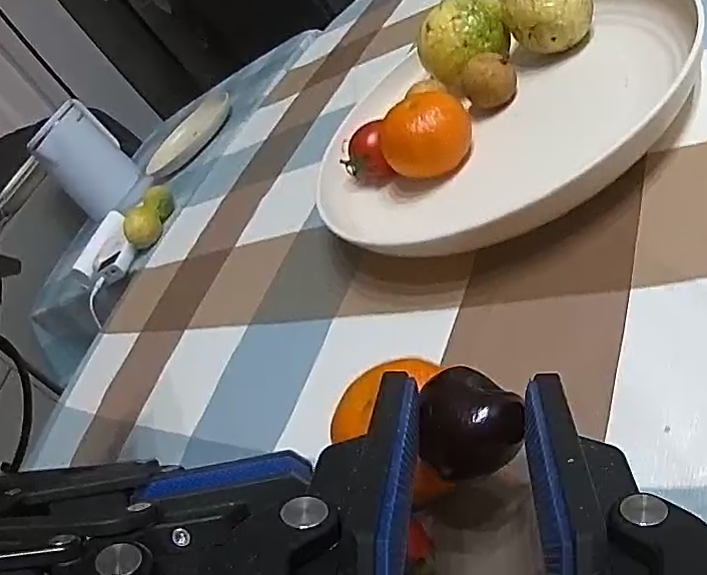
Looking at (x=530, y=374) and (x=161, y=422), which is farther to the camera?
(x=161, y=422)

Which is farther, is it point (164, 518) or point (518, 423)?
point (164, 518)

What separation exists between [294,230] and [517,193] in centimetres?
15.1

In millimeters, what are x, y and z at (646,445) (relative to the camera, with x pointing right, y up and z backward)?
(74, -42, -142)

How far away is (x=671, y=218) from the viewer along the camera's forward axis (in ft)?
0.595

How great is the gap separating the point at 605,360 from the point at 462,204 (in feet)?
0.356

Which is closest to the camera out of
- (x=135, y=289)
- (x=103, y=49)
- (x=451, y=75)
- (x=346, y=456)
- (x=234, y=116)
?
(x=346, y=456)

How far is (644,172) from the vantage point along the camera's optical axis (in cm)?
20.3

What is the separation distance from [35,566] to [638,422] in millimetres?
154

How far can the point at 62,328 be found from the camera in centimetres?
109.1

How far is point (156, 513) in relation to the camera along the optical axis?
0.508ft

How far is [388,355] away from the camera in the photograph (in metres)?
0.231

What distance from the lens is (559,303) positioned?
19.3cm

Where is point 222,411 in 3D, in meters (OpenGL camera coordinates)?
(-0.062, -0.058, -0.281)

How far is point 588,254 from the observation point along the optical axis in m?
0.197

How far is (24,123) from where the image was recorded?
3192 millimetres

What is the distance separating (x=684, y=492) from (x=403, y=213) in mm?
184

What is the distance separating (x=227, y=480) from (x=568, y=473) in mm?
111

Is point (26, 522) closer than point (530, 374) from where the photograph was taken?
Yes

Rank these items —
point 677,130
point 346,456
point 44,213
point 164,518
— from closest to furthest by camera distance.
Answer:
point 346,456 → point 164,518 → point 677,130 → point 44,213

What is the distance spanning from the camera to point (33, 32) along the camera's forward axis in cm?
285.6

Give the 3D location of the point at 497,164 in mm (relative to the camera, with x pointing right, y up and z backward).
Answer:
(62, 54, -260)

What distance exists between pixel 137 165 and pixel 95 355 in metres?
0.915
